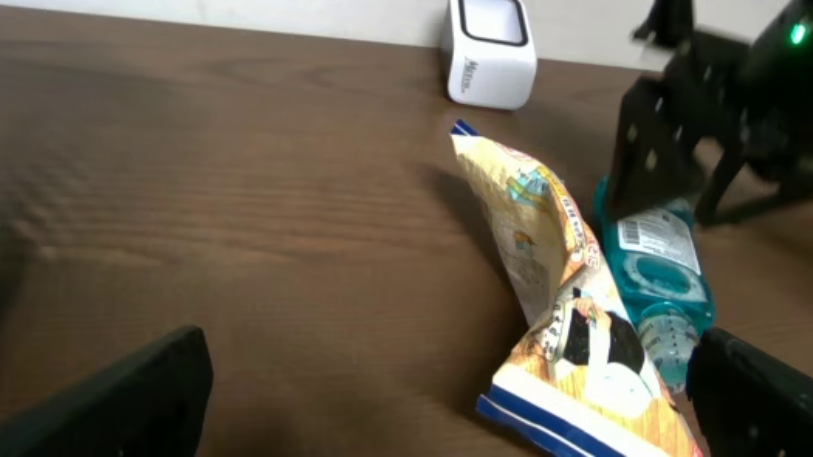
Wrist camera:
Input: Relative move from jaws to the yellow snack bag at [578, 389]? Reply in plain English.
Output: From the current fingertip position, the yellow snack bag at [578, 389] is reached by moving 5.6 cm right, 9.9 cm down and 7.9 cm forward.
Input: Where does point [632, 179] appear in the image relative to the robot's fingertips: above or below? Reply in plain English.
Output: Point [632, 179] appears above the robot's fingertips in the image.
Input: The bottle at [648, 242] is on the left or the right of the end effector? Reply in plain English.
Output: For alignment with the bottle at [648, 242], the direction of travel is right.
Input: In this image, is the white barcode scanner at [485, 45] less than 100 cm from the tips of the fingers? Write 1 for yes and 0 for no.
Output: 1
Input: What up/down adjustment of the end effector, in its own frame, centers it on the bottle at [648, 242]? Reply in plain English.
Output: The gripper's vertical error to the bottle at [648, 242], expressed in its own frame, is 11.8 cm down.
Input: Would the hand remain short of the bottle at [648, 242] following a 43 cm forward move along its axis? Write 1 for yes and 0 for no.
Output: 0
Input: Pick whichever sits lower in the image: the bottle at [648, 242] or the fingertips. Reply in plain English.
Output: The fingertips are lower in the image.
